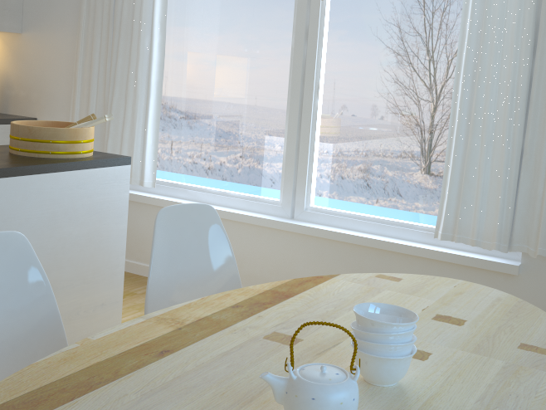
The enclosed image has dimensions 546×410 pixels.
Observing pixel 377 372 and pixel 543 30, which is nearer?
pixel 377 372

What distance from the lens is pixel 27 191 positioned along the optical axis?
3.08 meters

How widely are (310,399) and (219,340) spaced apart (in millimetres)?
539

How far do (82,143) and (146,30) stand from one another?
59.5 inches

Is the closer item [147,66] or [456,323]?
[456,323]

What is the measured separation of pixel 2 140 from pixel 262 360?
3.90 metres

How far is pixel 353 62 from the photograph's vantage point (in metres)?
4.14

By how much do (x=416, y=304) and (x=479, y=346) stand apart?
35 cm

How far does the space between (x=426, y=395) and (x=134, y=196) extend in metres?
3.50

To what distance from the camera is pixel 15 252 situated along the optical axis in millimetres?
2180

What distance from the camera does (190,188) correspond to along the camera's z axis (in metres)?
4.82

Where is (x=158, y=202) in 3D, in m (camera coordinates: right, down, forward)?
(-0.73, -0.02, 4.80)

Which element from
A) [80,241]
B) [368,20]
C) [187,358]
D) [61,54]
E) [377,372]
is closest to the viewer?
[377,372]

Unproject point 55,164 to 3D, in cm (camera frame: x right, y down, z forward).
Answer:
(-93, -18, 318)

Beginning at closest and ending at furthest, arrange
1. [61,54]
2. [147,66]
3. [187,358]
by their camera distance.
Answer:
[187,358] < [147,66] < [61,54]

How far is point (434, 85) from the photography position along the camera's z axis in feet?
12.8

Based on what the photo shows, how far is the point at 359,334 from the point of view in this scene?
5.49 feet

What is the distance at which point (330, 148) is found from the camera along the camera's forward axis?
14.0 ft

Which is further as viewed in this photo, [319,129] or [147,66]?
[147,66]

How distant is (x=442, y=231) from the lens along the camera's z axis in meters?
3.78

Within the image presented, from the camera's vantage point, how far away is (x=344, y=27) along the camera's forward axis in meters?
4.14

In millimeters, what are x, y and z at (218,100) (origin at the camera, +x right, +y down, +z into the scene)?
(-345, -667, 4643)

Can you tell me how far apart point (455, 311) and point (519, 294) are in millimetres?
1626
